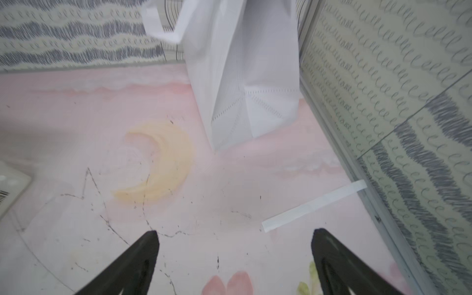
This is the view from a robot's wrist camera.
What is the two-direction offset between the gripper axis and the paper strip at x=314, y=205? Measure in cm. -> 13.0 centimeters right; 11.6 centimeters down
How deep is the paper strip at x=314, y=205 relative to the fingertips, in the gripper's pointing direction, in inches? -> Around 5.4 inches
